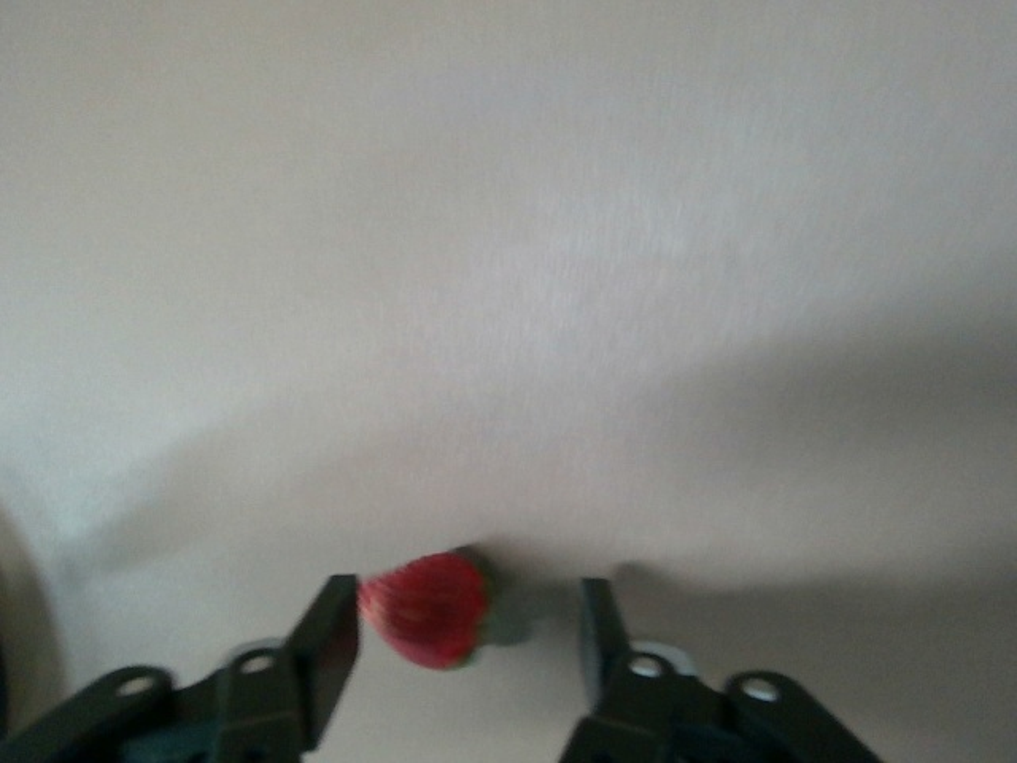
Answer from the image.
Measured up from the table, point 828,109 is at 0 mm.
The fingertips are 15 mm off the table.
